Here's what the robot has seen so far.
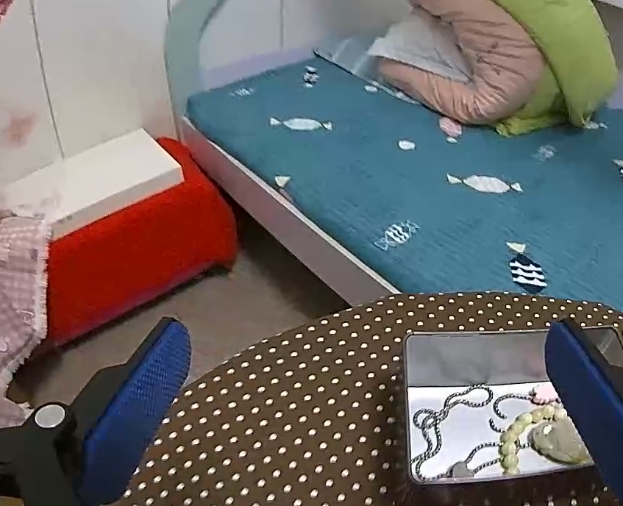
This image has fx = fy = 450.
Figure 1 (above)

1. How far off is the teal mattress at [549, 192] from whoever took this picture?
around 0.927 m
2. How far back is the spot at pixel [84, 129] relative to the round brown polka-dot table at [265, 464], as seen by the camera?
around 0.903 m
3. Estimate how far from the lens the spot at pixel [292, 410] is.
around 0.295 m
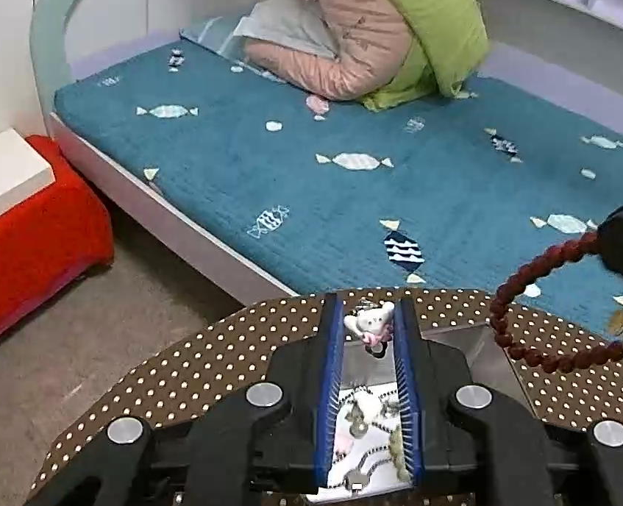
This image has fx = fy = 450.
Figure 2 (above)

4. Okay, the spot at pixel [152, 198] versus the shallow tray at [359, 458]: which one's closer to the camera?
the shallow tray at [359, 458]
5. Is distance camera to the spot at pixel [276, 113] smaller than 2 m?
yes
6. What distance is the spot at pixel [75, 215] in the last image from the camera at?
around 1.049 m
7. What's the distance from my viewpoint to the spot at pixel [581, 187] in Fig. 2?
around 1.012 m
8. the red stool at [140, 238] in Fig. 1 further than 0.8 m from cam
yes
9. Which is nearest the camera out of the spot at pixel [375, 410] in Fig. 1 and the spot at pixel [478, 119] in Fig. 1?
the spot at pixel [375, 410] in Fig. 1
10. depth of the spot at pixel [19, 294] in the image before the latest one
around 0.886 m
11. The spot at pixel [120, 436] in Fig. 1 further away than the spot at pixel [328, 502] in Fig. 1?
no
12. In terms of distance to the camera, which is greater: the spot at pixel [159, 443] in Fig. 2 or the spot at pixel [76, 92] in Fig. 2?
the spot at pixel [76, 92] in Fig. 2
